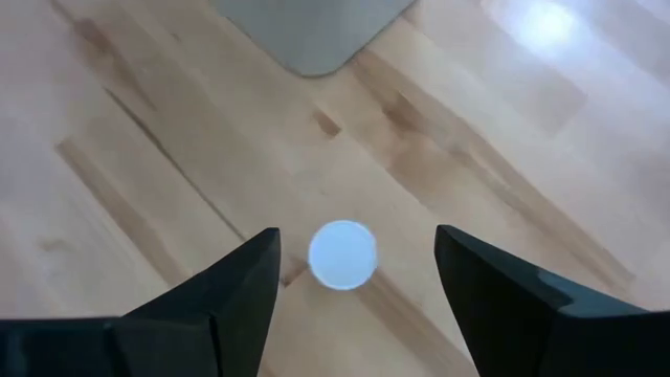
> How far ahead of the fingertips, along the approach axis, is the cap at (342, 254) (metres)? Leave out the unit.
0.016
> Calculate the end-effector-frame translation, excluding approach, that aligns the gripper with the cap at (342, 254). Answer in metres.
left by 0.007, down by 0.014
